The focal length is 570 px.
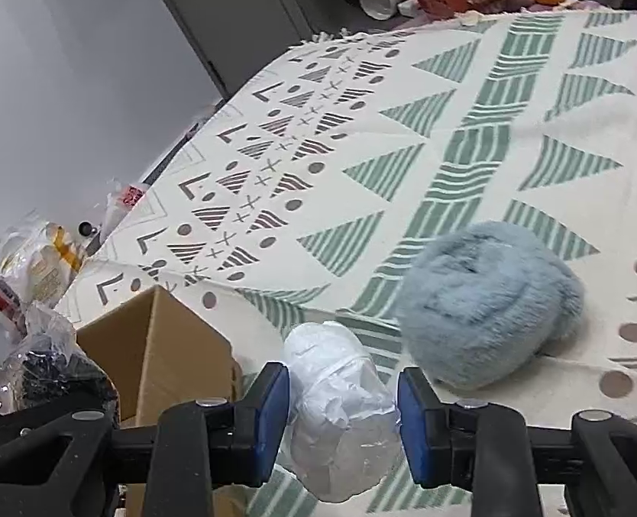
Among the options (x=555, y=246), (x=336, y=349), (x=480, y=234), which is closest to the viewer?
(x=336, y=349)

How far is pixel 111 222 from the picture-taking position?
1.477 metres

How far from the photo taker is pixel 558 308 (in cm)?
26.6

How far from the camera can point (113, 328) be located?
386 millimetres

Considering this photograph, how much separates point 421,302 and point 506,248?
2.06 inches

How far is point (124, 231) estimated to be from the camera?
658 millimetres

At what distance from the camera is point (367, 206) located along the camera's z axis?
474 mm

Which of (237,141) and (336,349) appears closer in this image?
(336,349)

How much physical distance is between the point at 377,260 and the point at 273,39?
1.281m

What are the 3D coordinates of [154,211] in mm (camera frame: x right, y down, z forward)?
(-193, -54, 651)

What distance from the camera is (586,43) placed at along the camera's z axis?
0.473 meters

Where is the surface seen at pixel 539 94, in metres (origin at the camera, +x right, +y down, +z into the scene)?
(0.193, -0.144, 0.459)

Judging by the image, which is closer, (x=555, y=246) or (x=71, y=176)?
(x=555, y=246)

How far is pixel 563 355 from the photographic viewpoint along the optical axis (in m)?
0.290

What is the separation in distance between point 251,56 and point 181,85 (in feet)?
0.831

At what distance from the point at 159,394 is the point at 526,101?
0.381 meters

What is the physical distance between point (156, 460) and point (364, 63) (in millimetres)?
628

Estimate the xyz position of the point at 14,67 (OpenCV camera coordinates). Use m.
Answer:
(-0.817, -0.501, 1.309)

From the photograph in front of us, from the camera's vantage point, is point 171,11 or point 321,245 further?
point 171,11

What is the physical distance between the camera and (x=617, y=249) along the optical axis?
0.319 metres

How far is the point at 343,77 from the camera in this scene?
25.28 inches

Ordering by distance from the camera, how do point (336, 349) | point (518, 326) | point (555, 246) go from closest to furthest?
point (336, 349) → point (518, 326) → point (555, 246)

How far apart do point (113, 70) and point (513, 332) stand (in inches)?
61.77
